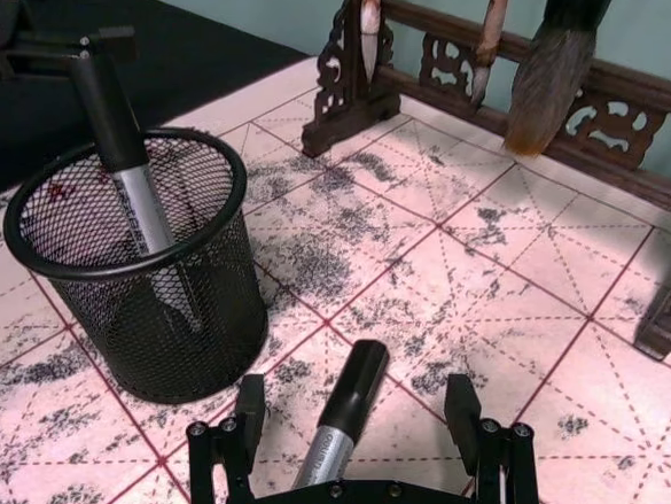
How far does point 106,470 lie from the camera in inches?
7.59

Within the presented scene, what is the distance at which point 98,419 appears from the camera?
0.683 ft

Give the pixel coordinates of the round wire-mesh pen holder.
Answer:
(143,281)

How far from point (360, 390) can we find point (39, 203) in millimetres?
153

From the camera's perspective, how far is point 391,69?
319mm

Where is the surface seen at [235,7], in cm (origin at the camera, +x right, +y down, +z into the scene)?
(-11.9, -29.3, 53.3)

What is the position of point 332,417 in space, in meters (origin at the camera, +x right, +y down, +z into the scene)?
(-0.001, 0.070, 0.191)

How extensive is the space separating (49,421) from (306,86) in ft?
1.112

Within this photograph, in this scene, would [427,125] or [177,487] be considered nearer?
[177,487]

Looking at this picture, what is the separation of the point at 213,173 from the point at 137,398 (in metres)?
0.113

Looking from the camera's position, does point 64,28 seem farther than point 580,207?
Yes

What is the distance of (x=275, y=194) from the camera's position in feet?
1.042

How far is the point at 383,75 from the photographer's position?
1.040ft

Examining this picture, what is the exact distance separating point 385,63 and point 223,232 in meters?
0.228

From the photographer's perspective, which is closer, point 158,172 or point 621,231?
point 158,172

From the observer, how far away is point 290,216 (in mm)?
301

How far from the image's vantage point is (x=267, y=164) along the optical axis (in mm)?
344

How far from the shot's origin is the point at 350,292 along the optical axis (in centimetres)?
25.6
